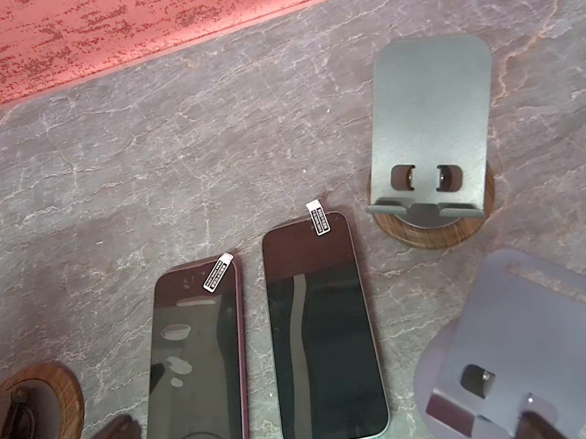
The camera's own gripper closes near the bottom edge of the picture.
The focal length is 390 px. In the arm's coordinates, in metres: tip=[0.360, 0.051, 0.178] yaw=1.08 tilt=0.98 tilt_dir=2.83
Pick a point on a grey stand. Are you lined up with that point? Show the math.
Grey stand: pixel (529, 351)
Spot straight below the gripper: (386, 438)
Offset right in the image ~ 0.073 m
Offset up in the image ~ 0.030 m
Image right, in the arm's axes = (cos(yaw), sin(yaw)) = (cos(1.08), sin(1.08)) = (0.471, 0.882)
Image up, in the arm's axes = (-sin(yaw), cos(yaw)) = (-0.882, 0.471)
Move = offset right * image right + offset up * image up = 0.073 * (0.471, 0.882) + 0.030 * (-0.882, 0.471) = (0.008, 0.079) m
Goal = tip + move = (0.360, 0.051) + (0.008, 0.079) = (0.368, 0.130) m
Length of the move = sqrt(0.008**2 + 0.079**2) = 0.079 m
Lined up (within 0.02 m)? 0.079 >= 0.02, so no
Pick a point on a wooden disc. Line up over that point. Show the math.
Wooden disc: pixel (446, 237)
Spot straight below the gripper: (386, 438)
Offset right in the image ~ 0.055 m
Offset up in the image ~ 0.118 m
Image right, in the arm's axes = (cos(yaw), sin(yaw)) = (cos(1.08), sin(1.08)) = (0.471, 0.882)
Image up, in the arm's axes = (-sin(yaw), cos(yaw)) = (-0.882, 0.471)
Move = offset right * image right + offset up * image up = 0.055 * (0.471, 0.882) + 0.118 * (-0.882, 0.471) = (-0.078, 0.104) m
Goal = tip + move = (0.360, 0.051) + (-0.078, 0.104) = (0.282, 0.155) m
Length of the move = sqrt((-0.078)**2 + 0.104**2) = 0.130 m
Lined up before moving (within 0.02 m)? 0.130 >= 0.02, so no
